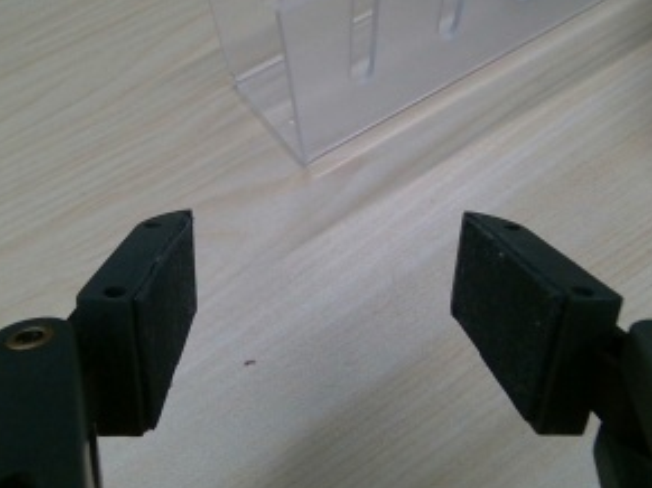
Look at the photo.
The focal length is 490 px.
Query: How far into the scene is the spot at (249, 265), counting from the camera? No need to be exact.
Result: ~0.18 meters
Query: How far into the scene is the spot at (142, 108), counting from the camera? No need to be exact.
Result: ~0.23 meters
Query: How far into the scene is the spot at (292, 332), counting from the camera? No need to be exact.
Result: ~0.17 meters
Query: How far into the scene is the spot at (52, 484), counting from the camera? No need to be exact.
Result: ~0.05 meters
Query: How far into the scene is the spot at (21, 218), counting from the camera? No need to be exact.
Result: ~0.20 meters
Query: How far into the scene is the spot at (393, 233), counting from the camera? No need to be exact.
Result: ~0.18 meters
